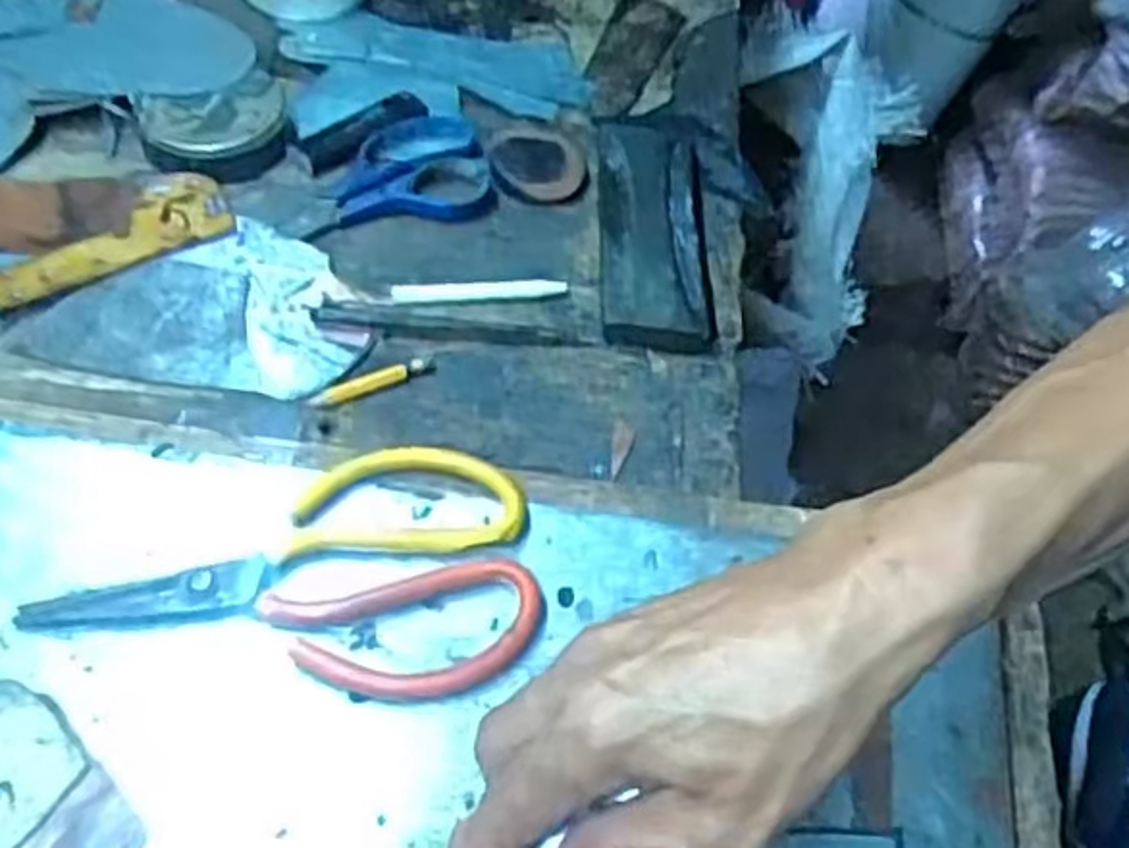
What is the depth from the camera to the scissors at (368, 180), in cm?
58.7
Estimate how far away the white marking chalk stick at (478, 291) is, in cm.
55.3
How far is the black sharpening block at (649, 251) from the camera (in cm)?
58.5
